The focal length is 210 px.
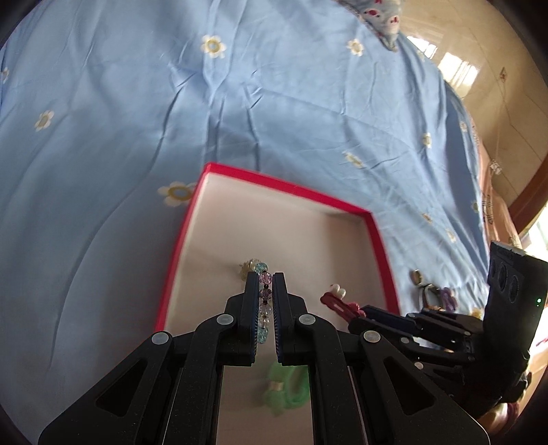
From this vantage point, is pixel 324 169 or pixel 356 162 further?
pixel 356 162

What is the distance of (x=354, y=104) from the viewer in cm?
37.8

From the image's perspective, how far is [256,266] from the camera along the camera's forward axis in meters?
0.176

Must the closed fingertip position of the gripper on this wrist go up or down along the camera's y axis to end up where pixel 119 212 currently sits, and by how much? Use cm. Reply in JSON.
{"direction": "up", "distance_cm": 4.6}

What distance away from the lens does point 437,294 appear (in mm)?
238

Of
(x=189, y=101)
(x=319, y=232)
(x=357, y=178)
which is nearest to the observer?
(x=319, y=232)

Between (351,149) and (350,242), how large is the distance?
0.758 feet

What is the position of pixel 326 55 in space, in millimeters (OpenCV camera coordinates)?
(131, -354, 321)

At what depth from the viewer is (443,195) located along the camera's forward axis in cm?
47.7

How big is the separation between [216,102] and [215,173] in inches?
6.89

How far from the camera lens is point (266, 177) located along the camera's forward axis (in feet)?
0.716

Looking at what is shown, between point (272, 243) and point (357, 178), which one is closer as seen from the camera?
point (272, 243)

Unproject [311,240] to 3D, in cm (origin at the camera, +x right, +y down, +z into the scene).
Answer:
(5.1, 1.7, 22.1)

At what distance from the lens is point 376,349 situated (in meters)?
0.058

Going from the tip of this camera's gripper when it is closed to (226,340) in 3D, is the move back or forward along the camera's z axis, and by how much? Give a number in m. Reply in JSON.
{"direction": "back", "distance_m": 0.059}

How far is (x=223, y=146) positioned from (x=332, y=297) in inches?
9.17

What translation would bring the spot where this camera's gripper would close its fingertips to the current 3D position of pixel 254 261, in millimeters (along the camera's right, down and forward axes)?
(-8, -3, 52)

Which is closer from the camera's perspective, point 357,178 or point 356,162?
point 357,178

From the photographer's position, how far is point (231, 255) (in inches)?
7.10

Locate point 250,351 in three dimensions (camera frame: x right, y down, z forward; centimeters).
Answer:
(-0.5, 4.6, 6.7)

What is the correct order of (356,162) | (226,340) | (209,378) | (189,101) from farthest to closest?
(356,162) → (189,101) → (226,340) → (209,378)

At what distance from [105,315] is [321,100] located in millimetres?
463

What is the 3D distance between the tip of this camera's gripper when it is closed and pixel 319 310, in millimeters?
80

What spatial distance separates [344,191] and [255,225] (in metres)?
0.147

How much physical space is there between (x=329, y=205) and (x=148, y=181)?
21.0cm

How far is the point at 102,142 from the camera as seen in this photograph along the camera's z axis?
0.213m

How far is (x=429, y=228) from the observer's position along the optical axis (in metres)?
0.318
